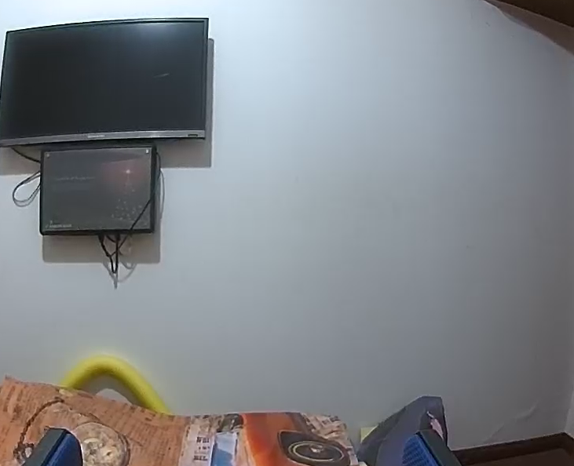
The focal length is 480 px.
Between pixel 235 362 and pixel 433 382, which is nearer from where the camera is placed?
pixel 235 362

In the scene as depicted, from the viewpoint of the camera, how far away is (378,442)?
1.571 metres

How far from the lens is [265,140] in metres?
1.660

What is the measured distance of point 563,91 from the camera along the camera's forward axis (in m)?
1.917

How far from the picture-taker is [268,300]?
1.663 metres

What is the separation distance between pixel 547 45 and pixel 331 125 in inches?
46.75

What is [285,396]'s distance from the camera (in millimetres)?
1676

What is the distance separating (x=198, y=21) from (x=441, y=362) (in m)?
1.545

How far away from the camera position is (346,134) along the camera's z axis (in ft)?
5.622

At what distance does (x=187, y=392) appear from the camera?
5.283ft

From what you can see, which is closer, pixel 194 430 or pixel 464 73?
pixel 194 430

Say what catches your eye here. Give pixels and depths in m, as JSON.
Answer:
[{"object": "yellow curved rail", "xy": [116, 374], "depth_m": 1.527}]

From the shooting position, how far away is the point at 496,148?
183.7 cm

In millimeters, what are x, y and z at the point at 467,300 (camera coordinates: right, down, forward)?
(717, 243, 1814)

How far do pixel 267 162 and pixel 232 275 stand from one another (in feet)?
1.340

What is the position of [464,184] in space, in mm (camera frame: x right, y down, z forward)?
(690, -204, 1805)

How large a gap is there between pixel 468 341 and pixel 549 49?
138.8 centimetres

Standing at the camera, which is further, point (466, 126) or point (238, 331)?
point (466, 126)
